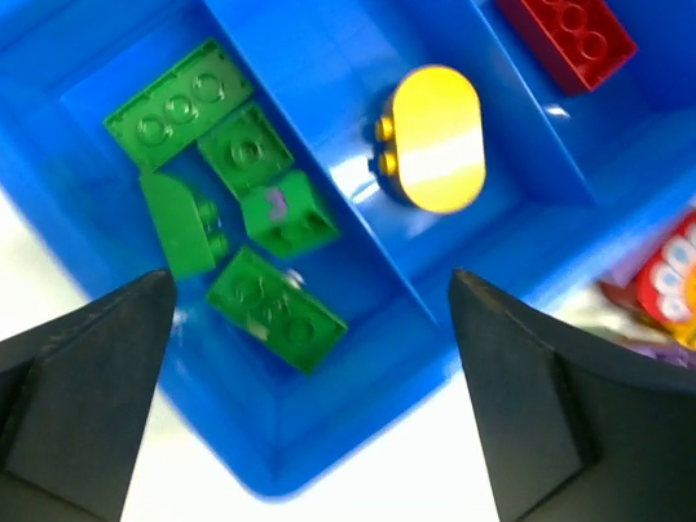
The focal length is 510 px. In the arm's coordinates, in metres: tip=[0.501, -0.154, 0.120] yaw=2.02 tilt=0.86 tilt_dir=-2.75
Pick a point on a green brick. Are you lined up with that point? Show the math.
Green brick: at (251, 291)
Spot straight below the gripper: (303, 256)
Gap right in the image ≈ -0.025 m
Gap up in the image ≈ -0.018 m
Image right, in the arm's axes = (cos(yaw), sin(yaw)) = (cos(2.02), sin(2.02)) = (-0.434, 0.901)
Image up, in the arm's axes = (-sin(yaw), cos(yaw)) = (-0.901, -0.434)
Move = gap right × image right + gap up × image up = -0.025 × (-0.434, 0.901) + (-0.018) × (-0.901, -0.434) = (0.027, -0.015) m
Goal = tip + move = (0.501, -0.154) + (0.027, -0.015) = (0.528, -0.169) m
Length of the move = √(0.027² + (-0.015)²) = 0.031 m
Lined up (within 0.02 m)? 0.031 ≥ 0.02, so no
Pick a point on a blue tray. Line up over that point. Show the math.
Blue tray: at (325, 0)
Spot straight below the gripper: (303, 256)
Gap right in the image ≈ 0.011 m
Gap up in the image ≈ 0.122 m
Image right, in the arm's axes = (cos(yaw), sin(yaw)) = (cos(2.02), sin(2.02)) = (-0.434, 0.901)
Image up, in the arm's axes = (-sin(yaw), cos(yaw)) = (-0.901, -0.434)
Move = gap right × image right + gap up × image up = 0.011 × (-0.434, 0.901) + 0.122 × (-0.901, -0.434) = (-0.115, -0.043) m
Goal = tip + move = (0.501, -0.154) + (-0.115, -0.043) = (0.386, -0.197) m
Length of the move = √((-0.115)² + (-0.043)²) = 0.123 m
Lined up already (within 0.02 m)? 0.123 ≥ 0.02, so no
